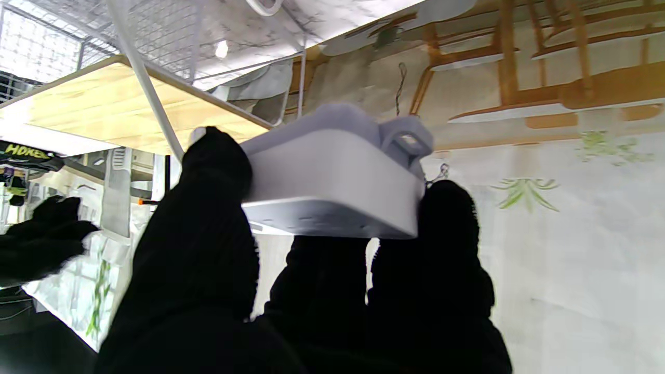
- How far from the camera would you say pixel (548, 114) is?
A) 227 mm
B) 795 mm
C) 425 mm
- C)
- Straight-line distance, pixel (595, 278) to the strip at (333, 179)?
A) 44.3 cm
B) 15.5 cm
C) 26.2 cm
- A)
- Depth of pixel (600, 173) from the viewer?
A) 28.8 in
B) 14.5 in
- B)
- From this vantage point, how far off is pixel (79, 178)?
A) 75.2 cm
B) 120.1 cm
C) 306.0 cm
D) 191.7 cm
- D)
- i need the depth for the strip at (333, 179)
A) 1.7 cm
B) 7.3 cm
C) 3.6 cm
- B)
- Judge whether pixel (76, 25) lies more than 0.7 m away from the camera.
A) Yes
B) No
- B)
